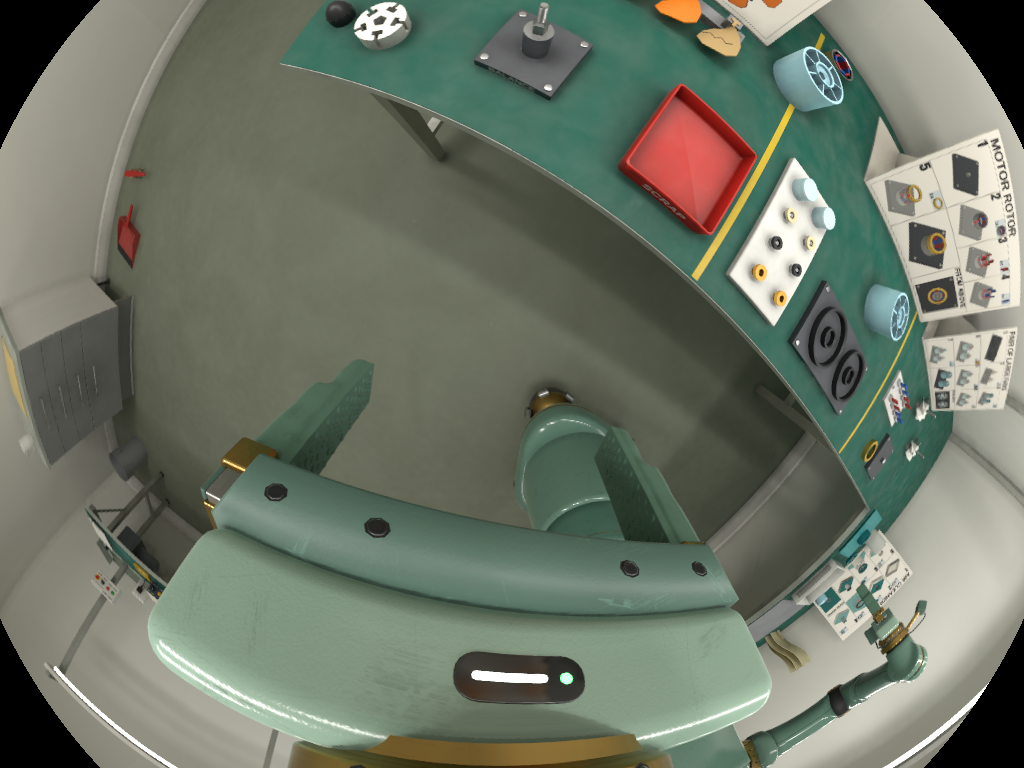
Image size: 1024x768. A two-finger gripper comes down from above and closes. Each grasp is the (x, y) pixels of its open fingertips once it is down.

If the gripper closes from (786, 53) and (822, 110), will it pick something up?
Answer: Yes

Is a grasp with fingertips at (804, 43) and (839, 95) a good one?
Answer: No

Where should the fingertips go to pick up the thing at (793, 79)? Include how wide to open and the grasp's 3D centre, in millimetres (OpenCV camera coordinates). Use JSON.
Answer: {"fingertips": [[788, 51], [822, 110]], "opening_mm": 90, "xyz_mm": [380, -392, 184]}

